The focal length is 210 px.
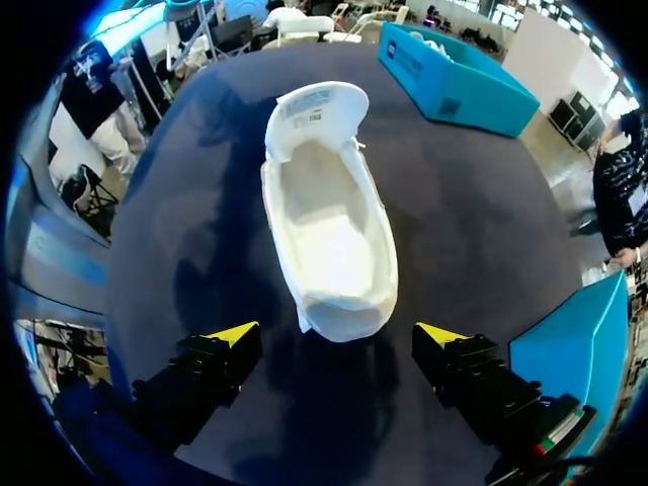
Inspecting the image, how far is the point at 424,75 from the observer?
28.3 centimetres

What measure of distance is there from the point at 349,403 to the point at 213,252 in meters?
0.237

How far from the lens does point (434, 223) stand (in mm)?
256

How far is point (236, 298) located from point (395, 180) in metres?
0.251

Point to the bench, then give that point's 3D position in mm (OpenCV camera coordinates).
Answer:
(456, 203), at (169, -66, 268)

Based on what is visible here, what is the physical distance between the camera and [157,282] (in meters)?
0.214

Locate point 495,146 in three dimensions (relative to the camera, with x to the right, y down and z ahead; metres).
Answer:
(0.342, -0.223, 0.329)

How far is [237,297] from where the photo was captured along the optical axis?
0.217 m

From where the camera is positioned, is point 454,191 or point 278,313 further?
point 454,191

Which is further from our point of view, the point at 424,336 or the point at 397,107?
the point at 397,107

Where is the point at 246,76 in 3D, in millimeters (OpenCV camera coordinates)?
(-255, -479, 405)

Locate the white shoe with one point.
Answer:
[329, 217]

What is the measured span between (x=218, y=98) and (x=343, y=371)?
602 mm

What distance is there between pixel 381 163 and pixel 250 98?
332 millimetres

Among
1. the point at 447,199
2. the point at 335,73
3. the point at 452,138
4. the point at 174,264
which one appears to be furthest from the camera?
the point at 335,73

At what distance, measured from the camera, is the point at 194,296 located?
21.3 centimetres

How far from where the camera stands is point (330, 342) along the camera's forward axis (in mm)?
205

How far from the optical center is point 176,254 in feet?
0.752

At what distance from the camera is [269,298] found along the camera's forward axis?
0.716ft
